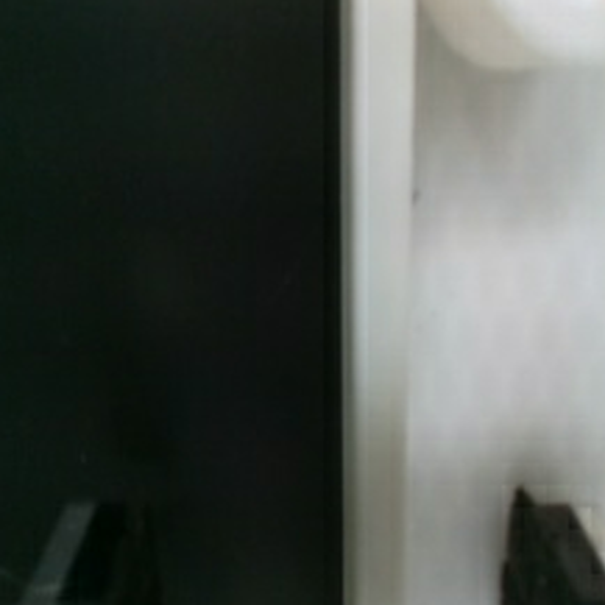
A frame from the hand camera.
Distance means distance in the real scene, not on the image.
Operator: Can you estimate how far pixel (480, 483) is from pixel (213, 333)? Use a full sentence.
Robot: Between pixel (213, 333) and pixel (480, 483), the distance is 6 cm.
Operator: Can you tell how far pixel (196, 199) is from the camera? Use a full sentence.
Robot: Pixel (196, 199) appears at a camera distance of 9 cm.
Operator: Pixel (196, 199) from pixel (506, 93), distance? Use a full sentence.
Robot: Pixel (196, 199) and pixel (506, 93) are 6 cm apart.
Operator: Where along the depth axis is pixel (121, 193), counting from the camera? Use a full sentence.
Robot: From the lens, pixel (121, 193) is about 9 cm away.
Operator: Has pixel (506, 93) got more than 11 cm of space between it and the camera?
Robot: no
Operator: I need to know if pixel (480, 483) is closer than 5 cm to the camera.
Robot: no
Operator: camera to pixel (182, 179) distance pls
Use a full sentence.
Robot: The camera sees pixel (182, 179) at a depth of 9 cm.
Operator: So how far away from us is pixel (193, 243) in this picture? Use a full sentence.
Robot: Pixel (193, 243) sits 9 cm from the camera.
